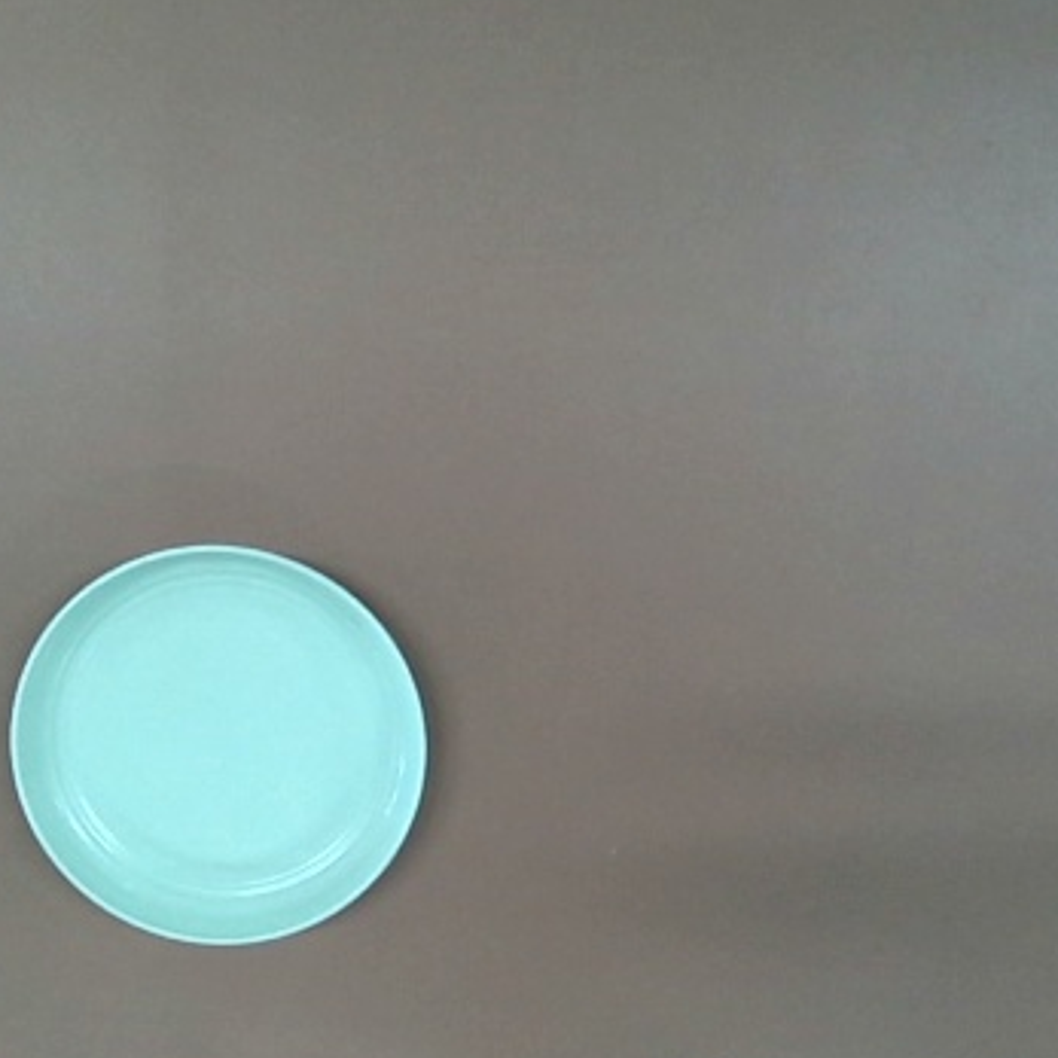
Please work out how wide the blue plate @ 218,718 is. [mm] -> 198 mm.
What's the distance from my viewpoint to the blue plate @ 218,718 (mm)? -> 584 mm.
